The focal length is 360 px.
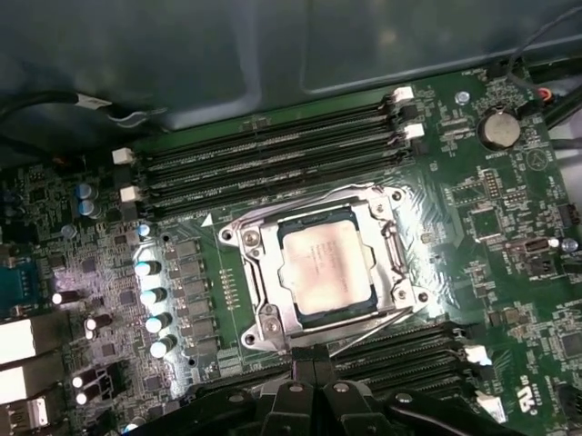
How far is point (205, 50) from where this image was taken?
0.463ft

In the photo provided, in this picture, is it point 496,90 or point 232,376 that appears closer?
point 232,376

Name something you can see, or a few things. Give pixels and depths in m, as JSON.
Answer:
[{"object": "cpu cover", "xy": [393, 238], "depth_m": 0.189}, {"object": "thin locking lever", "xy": [382, 323], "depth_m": 0.188}]

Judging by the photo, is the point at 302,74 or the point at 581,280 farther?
the point at 581,280

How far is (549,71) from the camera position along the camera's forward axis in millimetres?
224

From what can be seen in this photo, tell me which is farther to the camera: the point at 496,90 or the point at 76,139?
the point at 496,90

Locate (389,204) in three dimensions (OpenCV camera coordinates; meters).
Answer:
(0.054, -0.009, 0.192)

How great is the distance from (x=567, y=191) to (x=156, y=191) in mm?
239

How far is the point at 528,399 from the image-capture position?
0.188m

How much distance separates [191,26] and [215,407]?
0.124 m

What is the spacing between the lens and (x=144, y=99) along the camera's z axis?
0.167 metres

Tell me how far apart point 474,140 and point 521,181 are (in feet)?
0.115

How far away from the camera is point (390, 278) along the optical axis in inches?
7.35

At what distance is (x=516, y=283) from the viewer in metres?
0.195

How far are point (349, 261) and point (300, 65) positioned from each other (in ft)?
0.320

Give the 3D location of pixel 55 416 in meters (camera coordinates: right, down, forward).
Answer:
(-0.113, 0.094, 0.173)

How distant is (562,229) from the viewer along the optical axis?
0.198 m

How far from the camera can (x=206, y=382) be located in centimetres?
18.4
